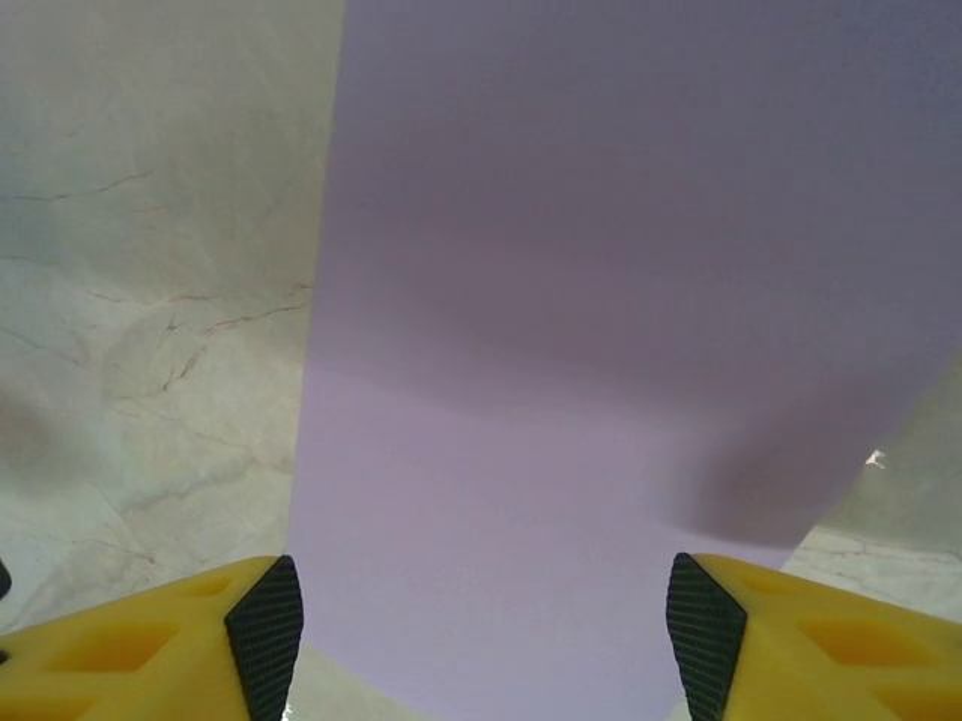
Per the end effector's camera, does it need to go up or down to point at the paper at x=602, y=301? Up.
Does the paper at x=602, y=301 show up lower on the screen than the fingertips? No.
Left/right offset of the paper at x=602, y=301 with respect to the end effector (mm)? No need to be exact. 19 millimeters to the right.
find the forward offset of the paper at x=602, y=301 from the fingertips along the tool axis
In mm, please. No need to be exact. Approx. 24 millimeters.
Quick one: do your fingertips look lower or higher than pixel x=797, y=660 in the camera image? Higher.
